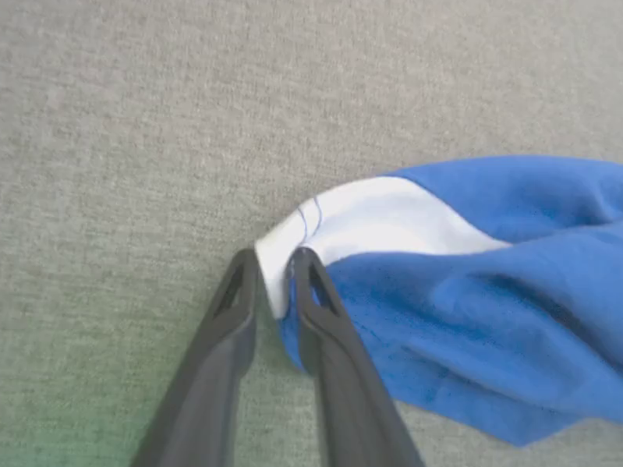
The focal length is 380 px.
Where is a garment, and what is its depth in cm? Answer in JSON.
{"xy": [546, 277], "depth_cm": 10.9}
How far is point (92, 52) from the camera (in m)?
0.119
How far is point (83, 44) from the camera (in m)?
0.119
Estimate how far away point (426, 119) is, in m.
0.147
